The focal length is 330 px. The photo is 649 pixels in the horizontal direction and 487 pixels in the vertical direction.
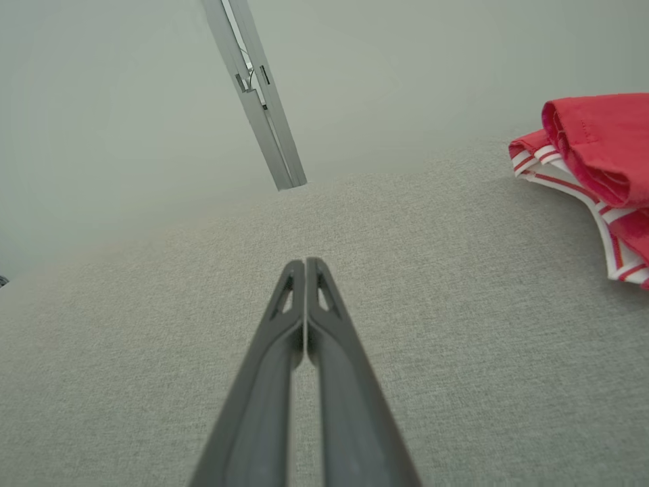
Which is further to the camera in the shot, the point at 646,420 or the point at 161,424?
the point at 161,424

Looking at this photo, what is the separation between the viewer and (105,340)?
0.979 ft

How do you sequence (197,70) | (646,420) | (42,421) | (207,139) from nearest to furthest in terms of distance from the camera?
(646,420)
(42,421)
(197,70)
(207,139)

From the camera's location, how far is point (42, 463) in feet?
0.710

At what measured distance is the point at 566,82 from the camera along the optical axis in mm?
664

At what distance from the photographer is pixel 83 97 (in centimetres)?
66.0

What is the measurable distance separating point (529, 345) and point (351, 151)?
60.2cm

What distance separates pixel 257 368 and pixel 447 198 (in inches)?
11.94

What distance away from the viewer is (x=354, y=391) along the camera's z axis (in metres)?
0.063

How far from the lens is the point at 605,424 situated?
0.164 meters

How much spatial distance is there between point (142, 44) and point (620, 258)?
2.540 ft

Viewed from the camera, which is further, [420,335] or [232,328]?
[232,328]

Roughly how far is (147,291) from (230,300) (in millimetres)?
119

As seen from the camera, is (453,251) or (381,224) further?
(381,224)

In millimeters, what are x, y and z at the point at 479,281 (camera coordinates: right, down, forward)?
(107, 27, 243)

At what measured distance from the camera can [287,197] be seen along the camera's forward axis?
452 mm

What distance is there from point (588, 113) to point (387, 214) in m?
0.166

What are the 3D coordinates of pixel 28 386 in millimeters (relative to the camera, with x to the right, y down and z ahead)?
(-276, 135, 279)

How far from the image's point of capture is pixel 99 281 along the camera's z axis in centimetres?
39.8

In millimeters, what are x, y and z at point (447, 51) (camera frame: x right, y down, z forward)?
(226, -356, 631)

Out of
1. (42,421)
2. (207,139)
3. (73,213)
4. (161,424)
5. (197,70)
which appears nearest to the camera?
(161,424)

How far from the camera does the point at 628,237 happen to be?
20.5cm

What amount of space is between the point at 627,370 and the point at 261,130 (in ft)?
2.237
